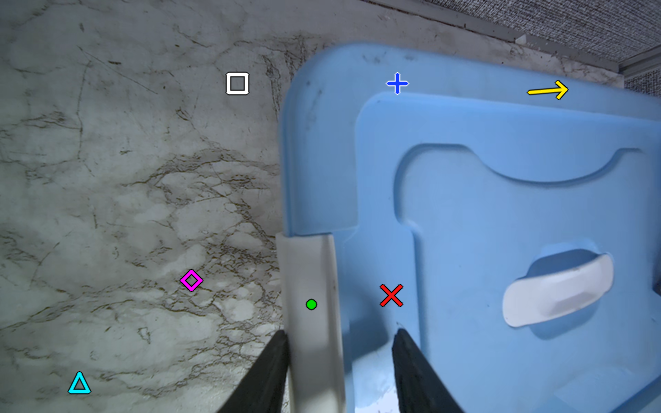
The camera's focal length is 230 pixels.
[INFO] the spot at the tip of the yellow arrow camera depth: 13.3 centimeters
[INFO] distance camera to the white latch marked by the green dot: 8.4 centimeters
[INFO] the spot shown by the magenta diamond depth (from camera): 22.6 centimeters
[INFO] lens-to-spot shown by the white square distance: 24.0 centimeters
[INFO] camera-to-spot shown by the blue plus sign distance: 9.4 centimeters
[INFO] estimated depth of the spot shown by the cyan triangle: 19.7 centimeters
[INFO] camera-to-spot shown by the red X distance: 10.0 centimeters
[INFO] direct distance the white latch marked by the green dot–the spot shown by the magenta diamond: 19.9 centimeters
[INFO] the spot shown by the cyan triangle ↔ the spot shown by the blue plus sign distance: 32.5 centimeters
